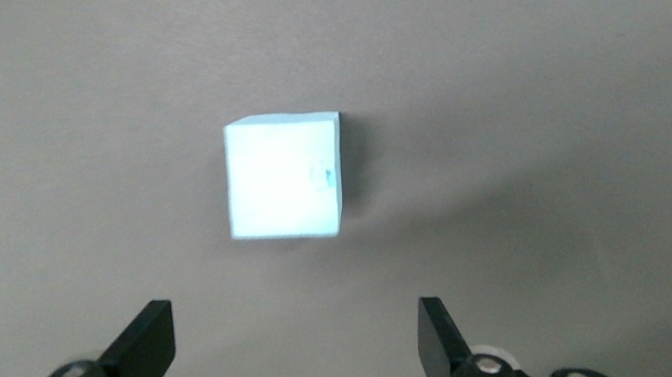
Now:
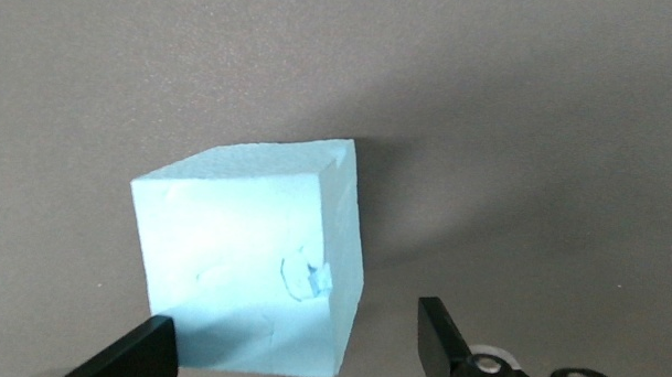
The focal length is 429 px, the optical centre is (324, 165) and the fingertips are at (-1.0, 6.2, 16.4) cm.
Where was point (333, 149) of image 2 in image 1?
[330, 114]
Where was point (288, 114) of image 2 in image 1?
[296, 95]
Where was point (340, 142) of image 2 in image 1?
[332, 112]
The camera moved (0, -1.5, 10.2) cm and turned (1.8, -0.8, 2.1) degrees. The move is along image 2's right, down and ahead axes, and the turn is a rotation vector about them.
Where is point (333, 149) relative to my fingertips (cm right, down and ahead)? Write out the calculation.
Match in image 1: (330, 114)
Lens distortion: small, but the shift is too small to rely on once the turn is undone
Estimated depth ~ 15.0 cm
Right of the camera = (x - centre x) * depth / focal length = (333 - 324) * 15.0 / 429 = 0.3 cm
Down from the camera = (y - centre y) * depth / focal length = (149 - 165) * 15.0 / 429 = -0.6 cm
From the fingertips = (right, down, depth) - fingertips = (0.3, -0.6, 15.0) - (-1.0, 6.2, 16.4) = (1.3, -6.8, -1.4) cm
Would the fingertips close on that exact spot? no
